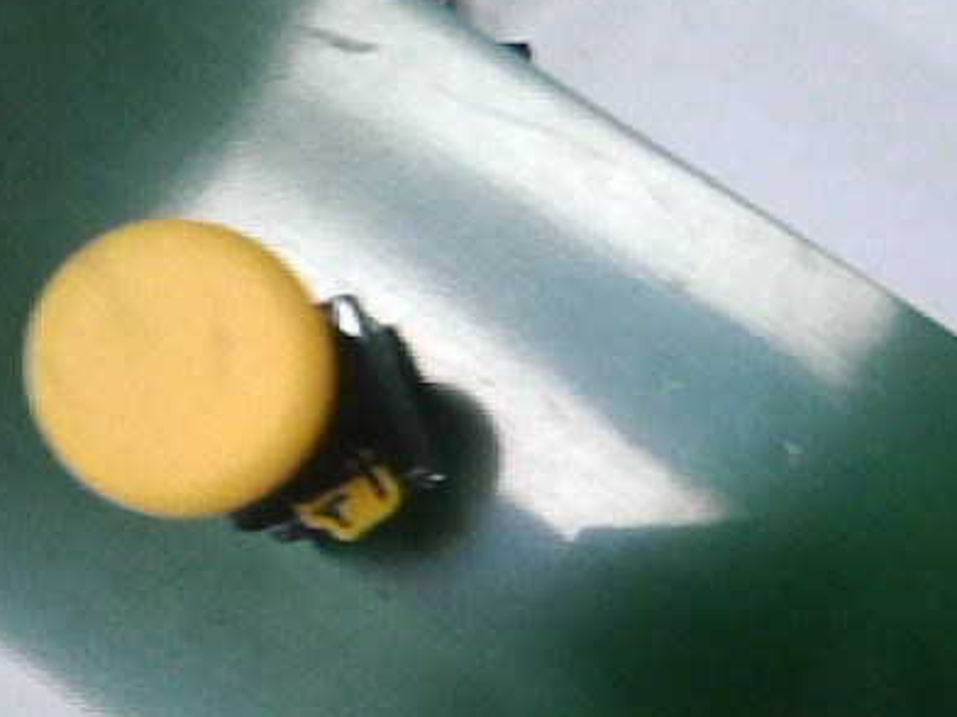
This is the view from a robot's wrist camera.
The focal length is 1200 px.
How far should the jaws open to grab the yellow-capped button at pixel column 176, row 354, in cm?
3.7 cm or so.
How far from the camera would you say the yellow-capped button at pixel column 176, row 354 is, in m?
It's roughly 0.143 m from the lens.
